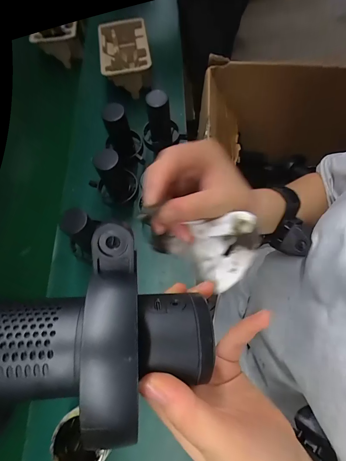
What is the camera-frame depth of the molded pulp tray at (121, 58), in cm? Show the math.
Edge pixels: (127, 19), (134, 99)
Physical size across the line of sight ≈ 22.6 cm
Size in the image = √((134 - 127)² + (99 - 19)²) = 80 px
Focal length ≈ 260 px
Depth = focal length × physical size / size in the image = 260 × 22.6 / 80 = 73.5 cm
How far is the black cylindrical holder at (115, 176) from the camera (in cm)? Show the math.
Edge pixels: (101, 149), (129, 200)
Physical size across the line of sight ≈ 13.0 cm
Size in the image = √((129 - 101)² + (200 - 149)²) = 58 px
Depth = focal length × physical size / size in the image = 260 × 13.0 / 58 = 58.3 cm
